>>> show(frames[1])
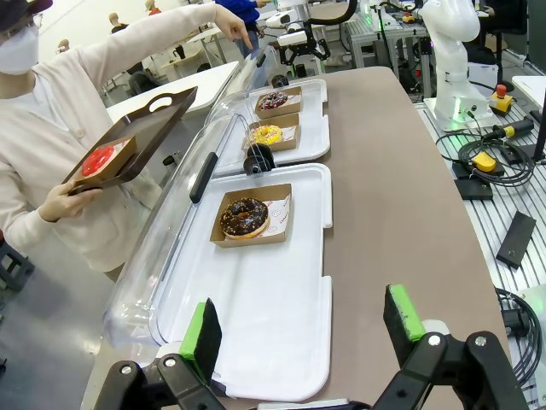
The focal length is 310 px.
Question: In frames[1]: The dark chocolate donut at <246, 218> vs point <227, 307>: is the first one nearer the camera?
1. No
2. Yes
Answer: 1

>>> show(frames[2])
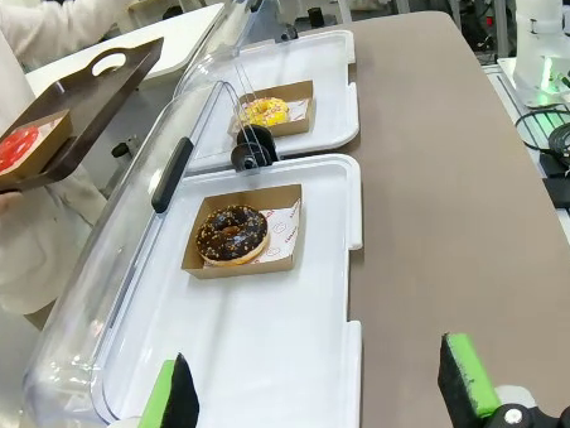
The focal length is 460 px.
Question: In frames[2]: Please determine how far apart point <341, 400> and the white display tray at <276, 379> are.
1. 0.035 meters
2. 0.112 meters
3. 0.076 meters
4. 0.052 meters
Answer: 3

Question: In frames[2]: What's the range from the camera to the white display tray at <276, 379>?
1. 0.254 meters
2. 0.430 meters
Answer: 2

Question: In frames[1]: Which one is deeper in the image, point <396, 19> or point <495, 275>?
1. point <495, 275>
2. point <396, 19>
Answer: 2

